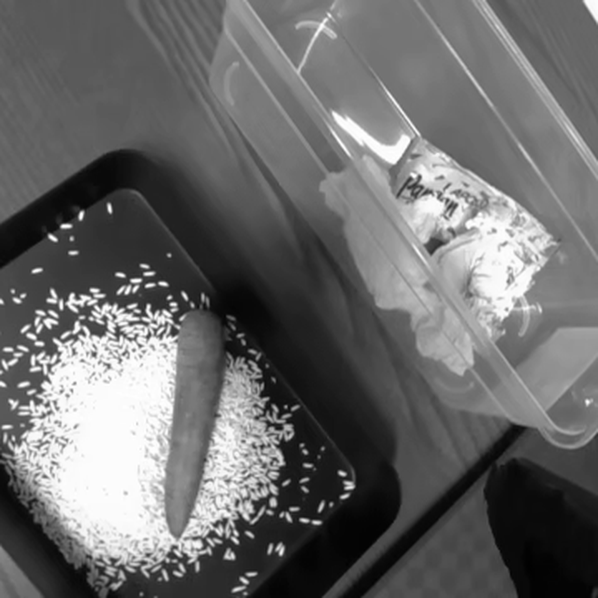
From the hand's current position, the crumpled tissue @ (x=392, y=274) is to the right.
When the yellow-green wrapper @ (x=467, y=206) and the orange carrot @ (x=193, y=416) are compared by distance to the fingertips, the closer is the orange carrot.
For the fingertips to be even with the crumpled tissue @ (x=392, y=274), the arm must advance 0.218 m.
